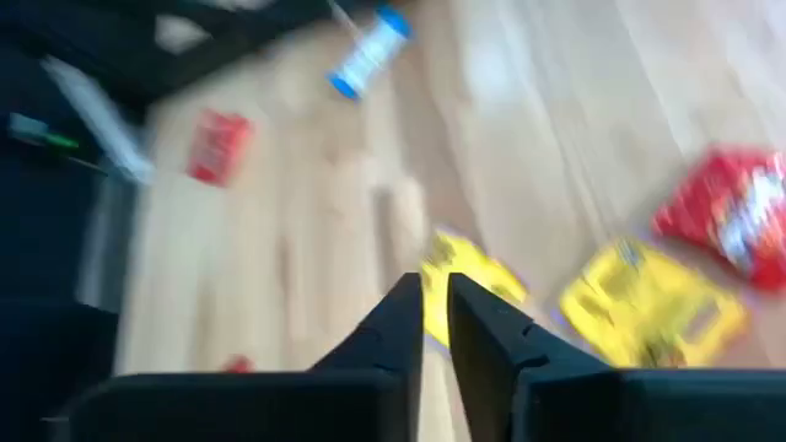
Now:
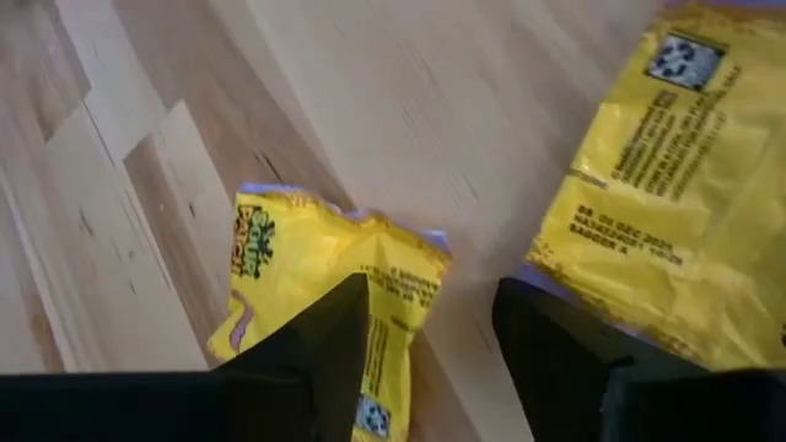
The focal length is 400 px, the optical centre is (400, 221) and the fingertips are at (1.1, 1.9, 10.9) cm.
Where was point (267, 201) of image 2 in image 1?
[453, 241]
